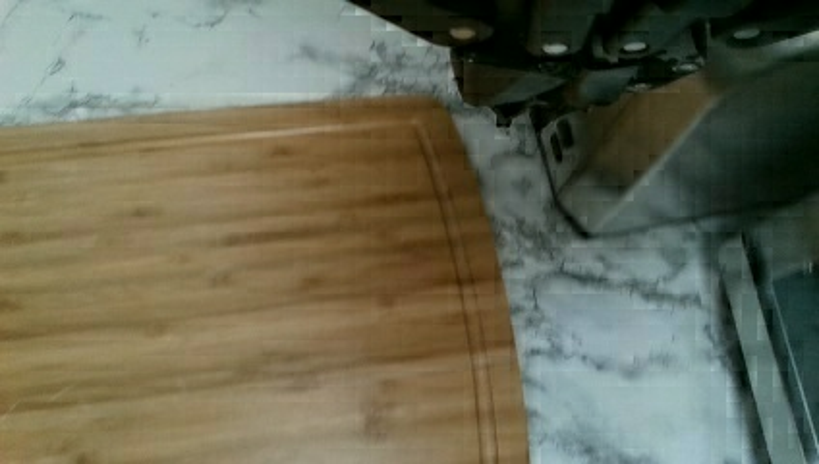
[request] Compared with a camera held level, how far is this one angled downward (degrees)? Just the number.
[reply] 70
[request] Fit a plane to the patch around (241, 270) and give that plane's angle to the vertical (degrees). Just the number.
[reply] 89
